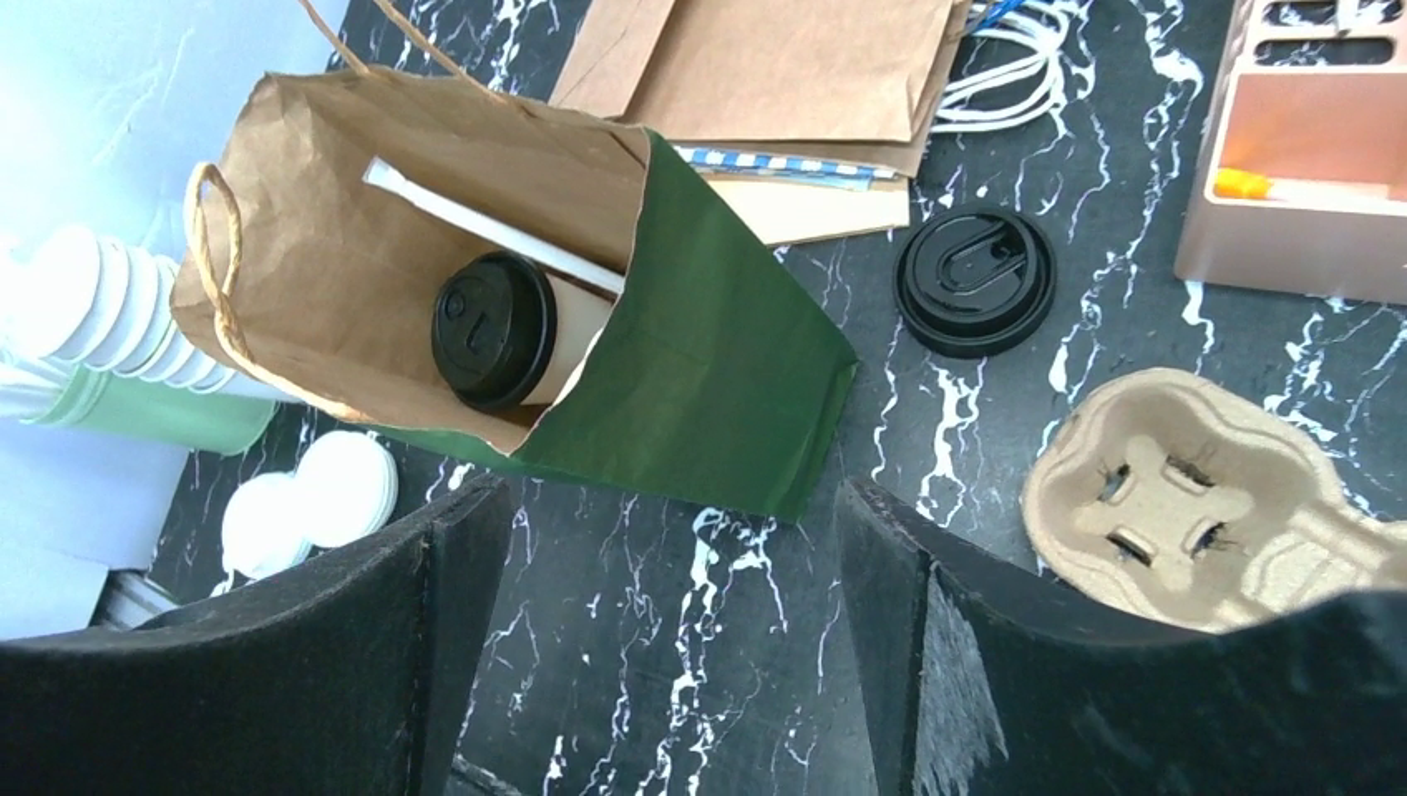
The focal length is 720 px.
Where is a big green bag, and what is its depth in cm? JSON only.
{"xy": [696, 415], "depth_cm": 28.8}
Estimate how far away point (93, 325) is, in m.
0.449
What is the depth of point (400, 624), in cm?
9.7
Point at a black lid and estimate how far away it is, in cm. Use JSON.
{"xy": [974, 274], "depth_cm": 40.2}
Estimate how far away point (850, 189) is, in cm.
46.7
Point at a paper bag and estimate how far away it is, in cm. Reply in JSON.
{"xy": [720, 70], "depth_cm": 49.2}
